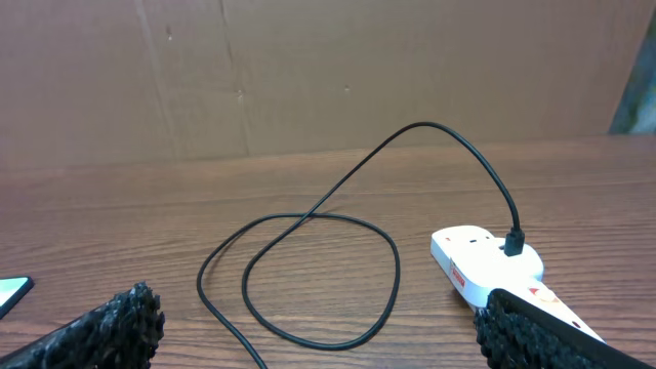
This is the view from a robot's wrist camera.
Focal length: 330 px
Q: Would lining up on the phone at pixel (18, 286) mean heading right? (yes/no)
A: No
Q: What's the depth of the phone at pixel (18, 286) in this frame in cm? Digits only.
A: 35.9
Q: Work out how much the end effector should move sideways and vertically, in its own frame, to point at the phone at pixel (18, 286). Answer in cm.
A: 33.5 left and 18.1 down
